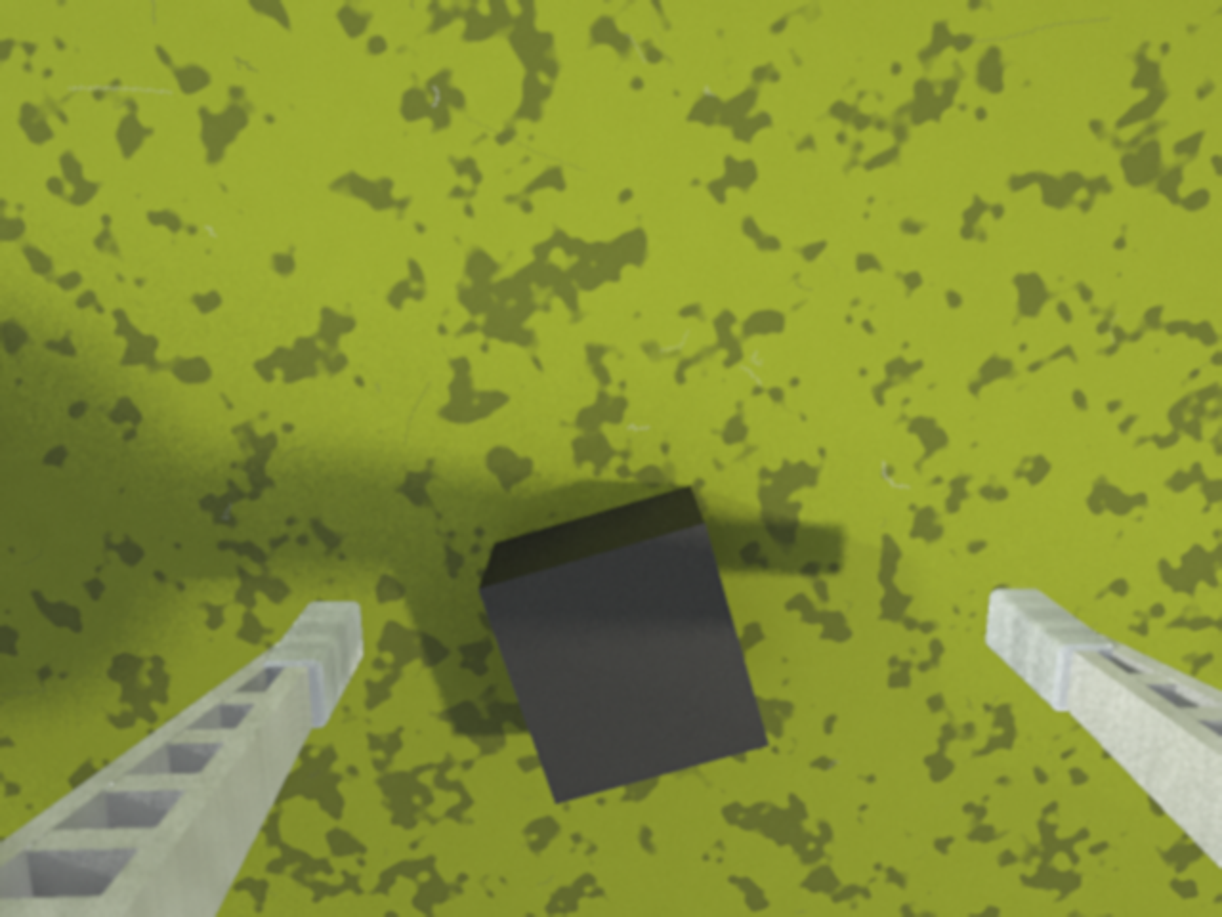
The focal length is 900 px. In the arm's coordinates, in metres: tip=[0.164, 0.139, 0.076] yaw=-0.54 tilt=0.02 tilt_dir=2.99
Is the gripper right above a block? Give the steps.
Block: at (621, 646)
Going straight down, the gripper lands at: (674, 605)
Error right in the image ≈ -0.008 m
Error up in the image ≈ -0.006 m
Image right, in the arm's axes = (cos(yaw), sin(yaw)) = (cos(-0.54), sin(-0.54)) = (0.858, -0.514)
Image up, in the arm's axes = (-sin(yaw), cos(yaw)) = (0.514, 0.858)
Move = error right * image right + error up * image up = -0.008 * (0.858, -0.514) + (-0.006) * (0.514, 0.858) = (-0.010, -0.001) m
Target = tip + move = (0.164, 0.139) + (-0.010, -0.001) = (0.154, 0.138) m
Distance to move = sqrt((-0.010)^2 + (-0.001)^2) = 0.010 m
Lined up (within 0.02 m)? 0.010 < 0.02, so yes
